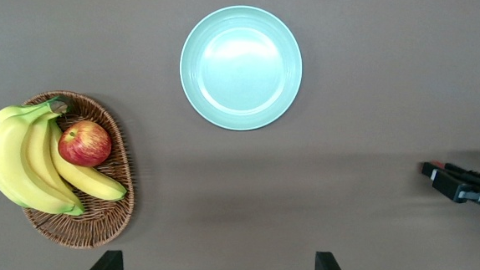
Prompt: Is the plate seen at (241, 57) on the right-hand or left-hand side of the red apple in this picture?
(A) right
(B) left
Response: A

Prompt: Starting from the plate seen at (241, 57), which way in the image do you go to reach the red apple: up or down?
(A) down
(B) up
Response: A

